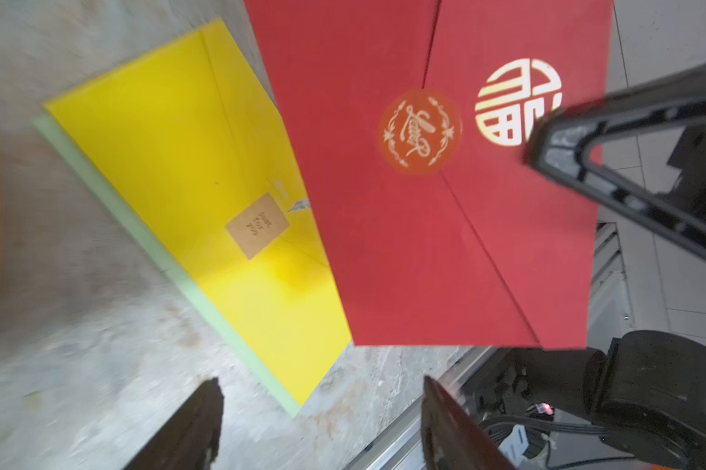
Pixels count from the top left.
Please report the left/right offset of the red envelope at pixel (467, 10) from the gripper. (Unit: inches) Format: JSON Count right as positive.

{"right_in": 1.7}

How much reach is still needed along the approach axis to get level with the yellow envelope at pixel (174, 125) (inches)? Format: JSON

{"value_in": 4.7}

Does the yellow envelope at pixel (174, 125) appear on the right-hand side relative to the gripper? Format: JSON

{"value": false}

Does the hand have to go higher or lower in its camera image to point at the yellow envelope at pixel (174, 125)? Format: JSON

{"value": "up"}

